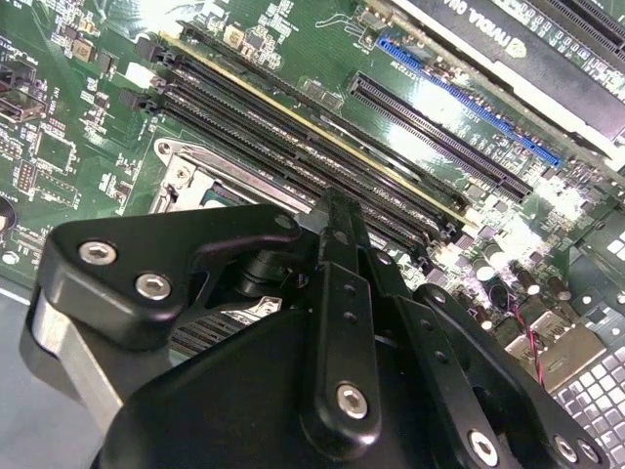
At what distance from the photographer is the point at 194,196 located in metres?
0.179

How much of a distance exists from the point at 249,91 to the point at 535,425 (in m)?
0.147

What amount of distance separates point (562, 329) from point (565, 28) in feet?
0.444

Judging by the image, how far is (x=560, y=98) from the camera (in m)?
0.091

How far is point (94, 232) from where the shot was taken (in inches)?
2.92

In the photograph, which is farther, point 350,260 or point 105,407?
point 350,260

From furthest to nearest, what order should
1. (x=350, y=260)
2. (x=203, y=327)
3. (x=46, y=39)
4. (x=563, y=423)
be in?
(x=203, y=327), (x=46, y=39), (x=350, y=260), (x=563, y=423)

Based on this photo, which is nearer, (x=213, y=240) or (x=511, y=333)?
(x=213, y=240)

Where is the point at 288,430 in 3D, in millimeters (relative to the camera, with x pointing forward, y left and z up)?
(61, 4, -31)

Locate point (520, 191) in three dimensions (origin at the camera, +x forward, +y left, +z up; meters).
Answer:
(0.165, -0.090, 0.018)

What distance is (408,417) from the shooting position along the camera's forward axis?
0.242ft

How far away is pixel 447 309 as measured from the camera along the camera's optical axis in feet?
0.371

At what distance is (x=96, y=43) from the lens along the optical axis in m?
0.158

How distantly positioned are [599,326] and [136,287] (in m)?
0.196

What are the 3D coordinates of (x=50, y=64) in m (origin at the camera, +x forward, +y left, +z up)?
(0.163, 0.111, 0.072)

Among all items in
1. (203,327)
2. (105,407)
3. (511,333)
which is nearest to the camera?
(105,407)

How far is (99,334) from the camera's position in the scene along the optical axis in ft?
0.223

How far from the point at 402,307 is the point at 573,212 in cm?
13.2

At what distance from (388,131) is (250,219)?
8.8 cm

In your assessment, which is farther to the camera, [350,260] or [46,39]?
[46,39]

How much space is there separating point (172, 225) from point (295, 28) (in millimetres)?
104

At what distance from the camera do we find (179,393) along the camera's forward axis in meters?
0.058

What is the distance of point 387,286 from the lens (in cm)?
11.0
